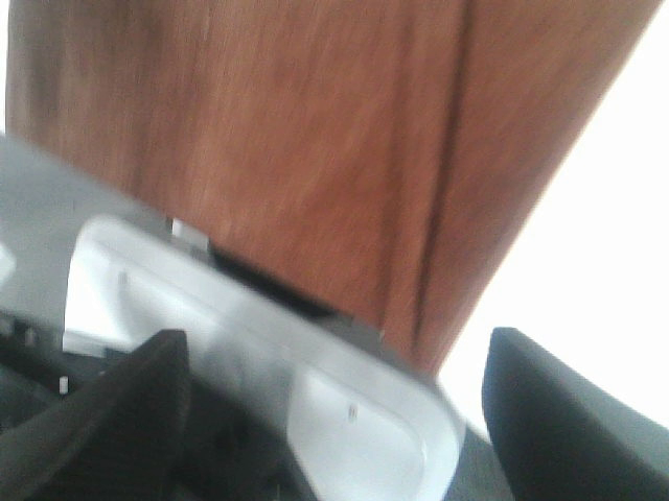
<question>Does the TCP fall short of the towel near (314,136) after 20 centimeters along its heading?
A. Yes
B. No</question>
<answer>B. No</answer>
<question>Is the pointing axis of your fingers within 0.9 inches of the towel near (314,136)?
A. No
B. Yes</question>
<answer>A. No</answer>
